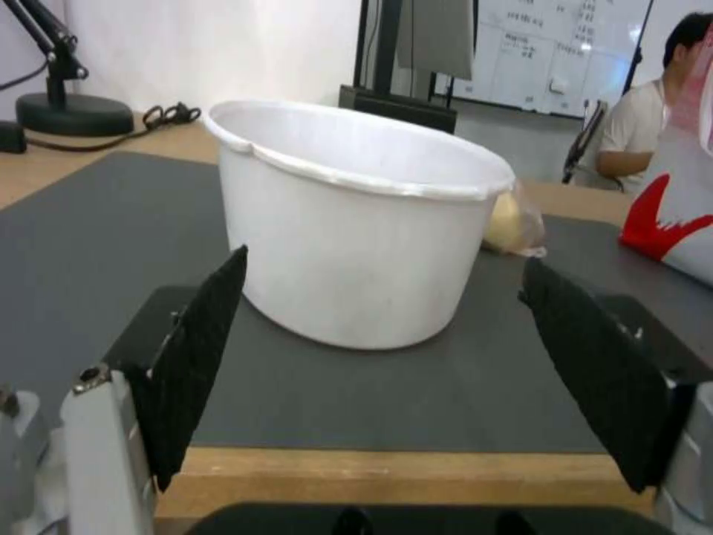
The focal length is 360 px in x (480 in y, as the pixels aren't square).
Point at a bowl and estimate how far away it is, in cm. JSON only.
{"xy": [356, 222], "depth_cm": 18.9}
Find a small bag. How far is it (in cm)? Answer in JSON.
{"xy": [512, 221], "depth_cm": 38.8}
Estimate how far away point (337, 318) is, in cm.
21.9
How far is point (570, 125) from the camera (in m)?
3.059
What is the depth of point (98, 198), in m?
0.347
